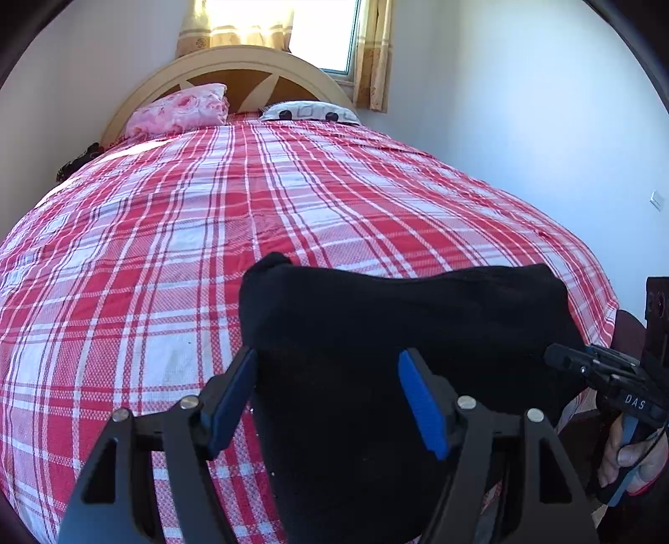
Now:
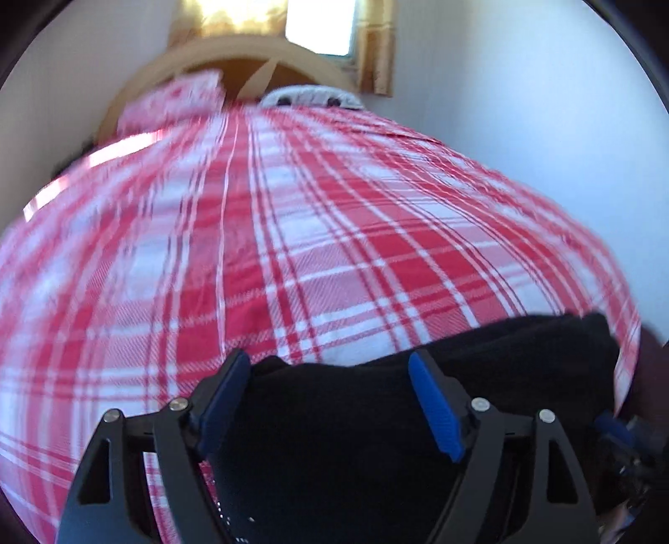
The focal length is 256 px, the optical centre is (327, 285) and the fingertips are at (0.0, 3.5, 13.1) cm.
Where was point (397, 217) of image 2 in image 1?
[392, 210]
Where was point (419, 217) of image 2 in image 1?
[410, 211]
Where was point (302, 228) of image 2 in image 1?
[318, 215]
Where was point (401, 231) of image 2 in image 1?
[397, 219]
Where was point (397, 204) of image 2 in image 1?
[392, 202]
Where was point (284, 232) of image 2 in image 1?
[303, 217]
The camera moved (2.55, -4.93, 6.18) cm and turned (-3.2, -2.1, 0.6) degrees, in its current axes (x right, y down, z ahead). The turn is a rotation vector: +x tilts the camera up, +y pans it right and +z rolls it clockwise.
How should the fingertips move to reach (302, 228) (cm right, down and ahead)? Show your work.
Same point in image 1: (318, 215)
Lens distortion: small
With the camera's turn undone = (318, 215) rotated by (3.2, 2.1, -0.6) degrees = (326, 199)
Disparity in y = 199 - 228 = -29 px
Pixels from centre = 199 - 285 = -86 px
Depth = (focal length * move down - pixels from centre * move ahead) / disparity = (256 * (-4.93) - (-86) * 6.18) / (-29) = (-1262.08 - (-531.48)) / (-29) = -730.6 / (-29) = 25.2 cm
Right of the camera = (x - centre x) * depth / focal length = (302 - 327) * 25.2 / 256 = -2.5 cm
Down from the camera = (y - centre y) * depth / focal length = (228 - 285) * 25.2 / 256 = -5.6 cm
Offset = (right, down, depth) - fingertips = (-2.5, -5.6, 25.2) - (0.0, 3.5, 13.1) = (-2.5, -9.1, 12.1) cm
Is that point where the fingertips would close? no
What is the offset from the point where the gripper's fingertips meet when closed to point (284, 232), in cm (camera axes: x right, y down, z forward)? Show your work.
Same point in image 1: (303, 217)
Lens distortion: small
With the camera's turn undone = (303, 217) rotated by (3.2, 2.1, -0.6) degrees = (311, 202)
Disparity in y = 202 - 232 = -30 px
Pixels from centre = 202 - 285 = -83 px
Depth = (focal length * move down - pixels from centre * move ahead) / disparity = (256 * (-4.93) - (-83) * 6.18) / (-30) = (-1262.08 - (-512.94)) / (-30) = -749.14 / (-30) = 25.0 cm
Right of the camera: about -4.3 cm
Down from the camera: about -5.3 cm
Offset = (right, down, depth) - fingertips = (-4.3, -5.3, 25.0) - (0.0, 3.5, 13.1) = (-4.3, -8.8, 11.9) cm
Is that point where the fingertips would close? no
